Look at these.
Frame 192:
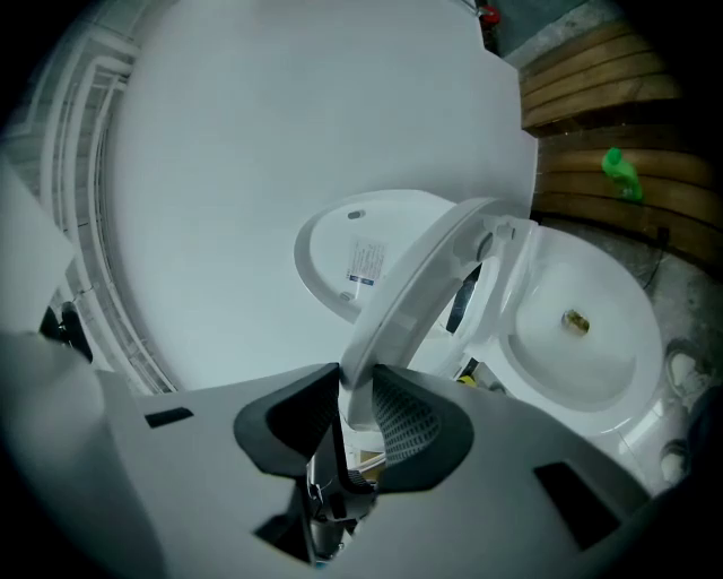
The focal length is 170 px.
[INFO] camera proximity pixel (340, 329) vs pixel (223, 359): pixel (340, 329)
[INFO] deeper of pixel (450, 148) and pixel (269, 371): pixel (269, 371)
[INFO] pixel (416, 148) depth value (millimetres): 437
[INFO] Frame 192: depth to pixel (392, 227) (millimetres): 466
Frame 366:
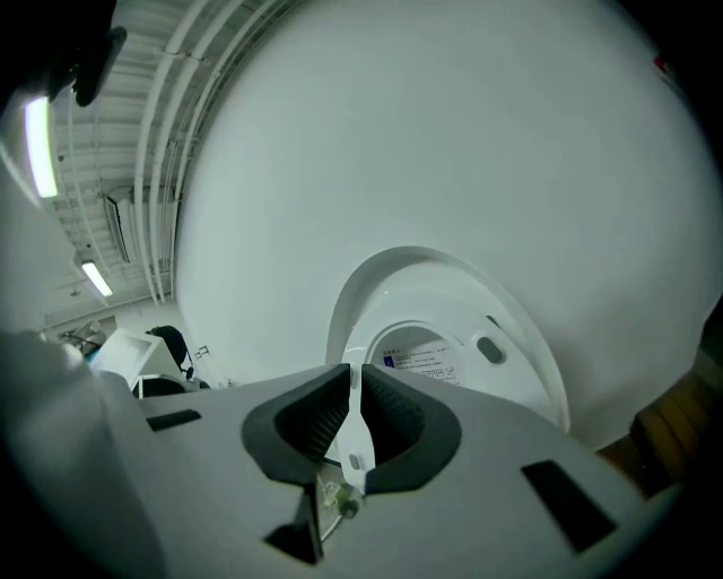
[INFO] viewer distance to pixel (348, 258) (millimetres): 365
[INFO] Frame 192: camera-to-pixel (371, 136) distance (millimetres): 423
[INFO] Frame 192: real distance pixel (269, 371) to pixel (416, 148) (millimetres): 1176
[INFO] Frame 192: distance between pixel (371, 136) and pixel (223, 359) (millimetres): 1290
